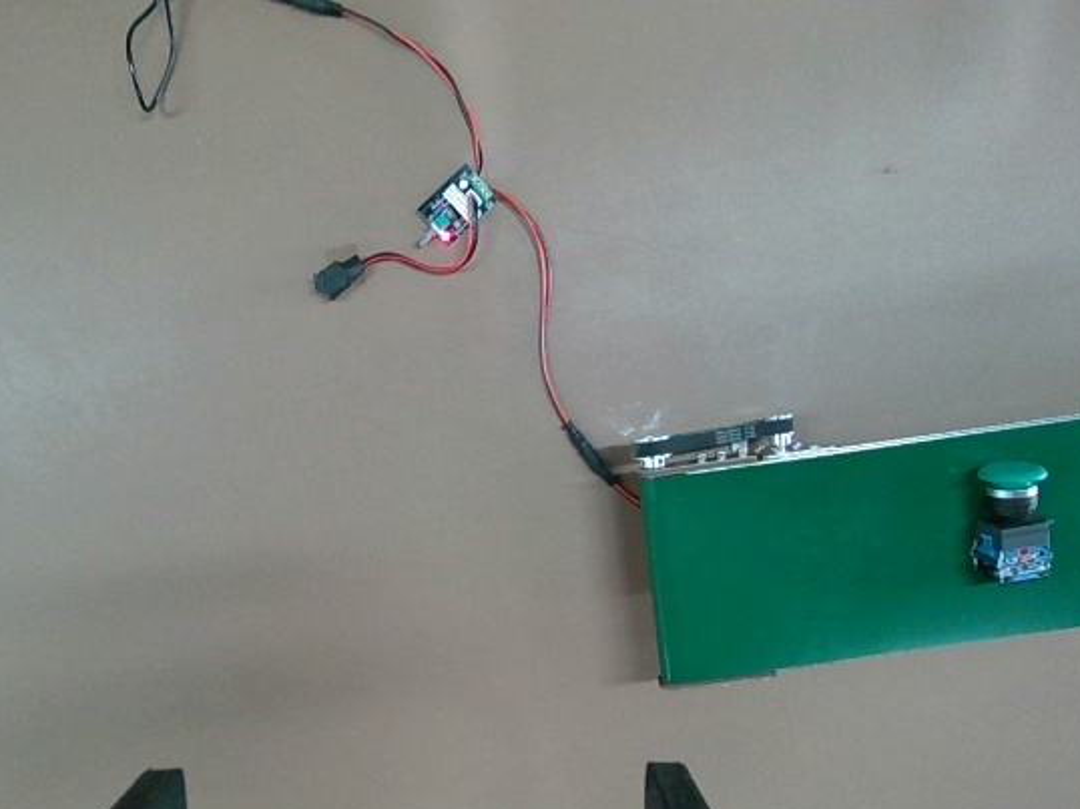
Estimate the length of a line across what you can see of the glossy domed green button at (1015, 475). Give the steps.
Real span ≈ 4.3 cm
Edge pixels: (978, 475), (1046, 475)
Span in the image = 1046 - 978 = 68 px
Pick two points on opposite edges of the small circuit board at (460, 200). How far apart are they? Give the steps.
Real span ≈ 6.2 cm
Edge pixels: (420, 239), (483, 180)
Span in the image = √((483 - 420)² + (239 - 180)²) = 86 px
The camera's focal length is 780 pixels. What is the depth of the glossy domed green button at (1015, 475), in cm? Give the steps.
Distance from the camera = focal length · real span / span in the image = 780 · 4.3 / 68 = 49.3 cm
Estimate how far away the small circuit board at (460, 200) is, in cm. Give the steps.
Distance from the camera = focal length · real span / span in the image = 780 · 6.2 / 86 = 56.2 cm
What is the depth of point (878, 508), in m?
0.53
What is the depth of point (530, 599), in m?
0.62
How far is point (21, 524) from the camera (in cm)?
60.8
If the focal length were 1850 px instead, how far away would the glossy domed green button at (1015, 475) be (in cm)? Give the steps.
Distance from the camera = focal length · real span / span in the image = 1850 · 4.3 / 68 = 117.0 cm
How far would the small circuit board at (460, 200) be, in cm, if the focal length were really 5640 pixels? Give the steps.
Distance from the camera = focal length · real span / span in the image = 5640 · 6.2 / 86 = 406.6 cm
